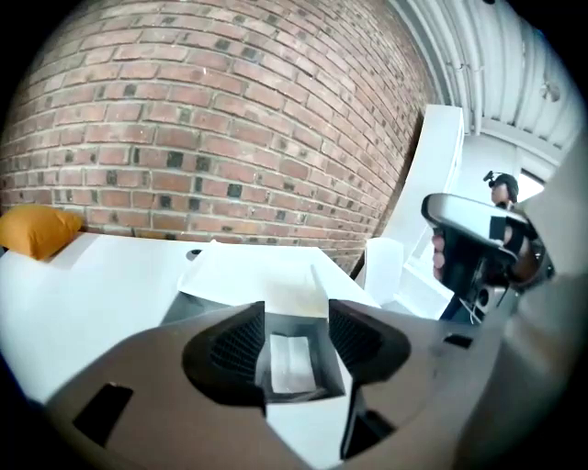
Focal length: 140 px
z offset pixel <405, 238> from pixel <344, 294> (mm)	371
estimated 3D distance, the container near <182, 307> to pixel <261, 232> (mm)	363
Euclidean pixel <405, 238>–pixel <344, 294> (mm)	690
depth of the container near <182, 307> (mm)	166
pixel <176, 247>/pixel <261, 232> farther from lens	pixel <261, 232>
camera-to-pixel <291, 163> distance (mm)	432
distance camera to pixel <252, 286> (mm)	221
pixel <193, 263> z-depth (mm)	205
